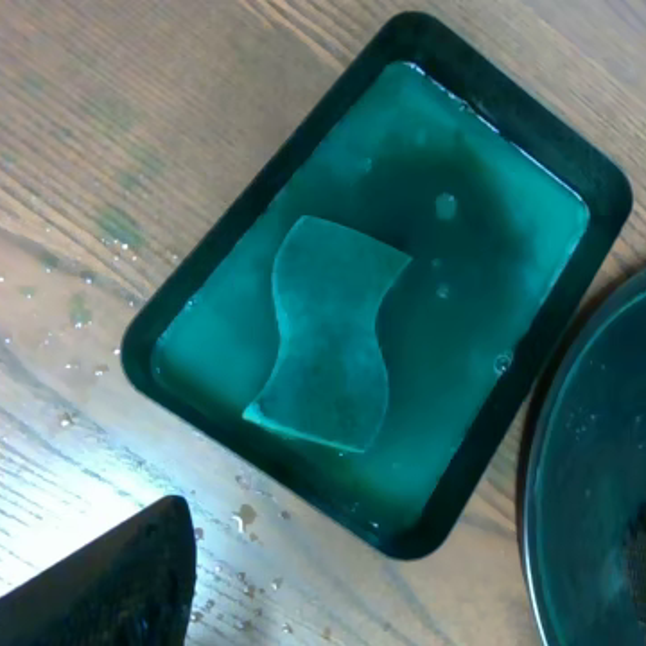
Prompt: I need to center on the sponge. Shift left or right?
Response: The sponge? left.

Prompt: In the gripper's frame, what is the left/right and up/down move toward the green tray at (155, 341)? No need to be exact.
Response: Move the gripper 13 cm left and 7 cm down.

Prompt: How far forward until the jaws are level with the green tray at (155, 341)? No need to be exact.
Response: About 20 cm, forward only.

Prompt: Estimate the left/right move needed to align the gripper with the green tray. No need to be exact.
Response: Something like 13 cm left.

